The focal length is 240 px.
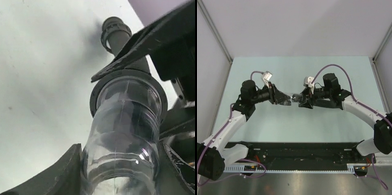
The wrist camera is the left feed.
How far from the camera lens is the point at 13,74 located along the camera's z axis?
1.292 feet

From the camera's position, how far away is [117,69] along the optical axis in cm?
20.6

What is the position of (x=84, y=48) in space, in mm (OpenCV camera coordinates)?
(-26, -102, 523)

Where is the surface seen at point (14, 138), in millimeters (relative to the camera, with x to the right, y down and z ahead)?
(-118, 60, 356)

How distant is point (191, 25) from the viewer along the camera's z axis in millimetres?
172

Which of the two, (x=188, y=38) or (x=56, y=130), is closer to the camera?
(x=188, y=38)

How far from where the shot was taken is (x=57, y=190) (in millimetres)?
80

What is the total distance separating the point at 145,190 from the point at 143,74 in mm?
112

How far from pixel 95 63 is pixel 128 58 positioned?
33.1 cm

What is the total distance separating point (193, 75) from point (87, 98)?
11.65 inches

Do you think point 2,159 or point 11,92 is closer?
point 2,159

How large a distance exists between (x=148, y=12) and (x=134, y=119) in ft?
2.31

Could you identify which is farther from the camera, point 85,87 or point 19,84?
point 85,87

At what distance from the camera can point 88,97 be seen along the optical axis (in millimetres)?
480

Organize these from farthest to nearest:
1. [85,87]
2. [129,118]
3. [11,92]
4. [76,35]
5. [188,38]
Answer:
[76,35] > [85,87] > [11,92] > [188,38] > [129,118]

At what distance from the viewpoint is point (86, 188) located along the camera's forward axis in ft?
0.38

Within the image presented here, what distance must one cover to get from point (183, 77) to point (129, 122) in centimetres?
8.6

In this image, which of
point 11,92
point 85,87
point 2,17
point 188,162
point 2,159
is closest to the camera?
point 2,159

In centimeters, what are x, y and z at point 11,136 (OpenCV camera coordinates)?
(-12.2, 5.7, 35.4)

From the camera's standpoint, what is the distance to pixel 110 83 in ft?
0.69

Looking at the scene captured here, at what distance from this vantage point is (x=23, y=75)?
404 millimetres

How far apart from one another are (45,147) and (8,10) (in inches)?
9.55

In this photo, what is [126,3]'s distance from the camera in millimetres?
714
